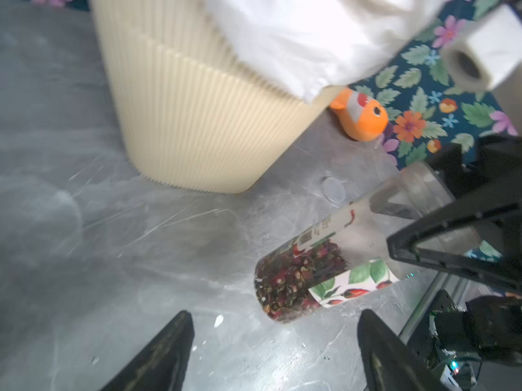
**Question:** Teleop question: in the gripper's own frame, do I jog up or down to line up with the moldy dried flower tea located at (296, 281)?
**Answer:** Shift down.

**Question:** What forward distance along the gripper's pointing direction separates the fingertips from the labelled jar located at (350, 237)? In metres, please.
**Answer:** Still 0.063 metres.

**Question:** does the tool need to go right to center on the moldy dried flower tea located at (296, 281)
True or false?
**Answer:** True

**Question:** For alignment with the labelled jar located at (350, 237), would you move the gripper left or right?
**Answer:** Right!

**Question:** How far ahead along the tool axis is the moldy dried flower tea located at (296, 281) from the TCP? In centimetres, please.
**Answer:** That'd be 7.0 centimetres.

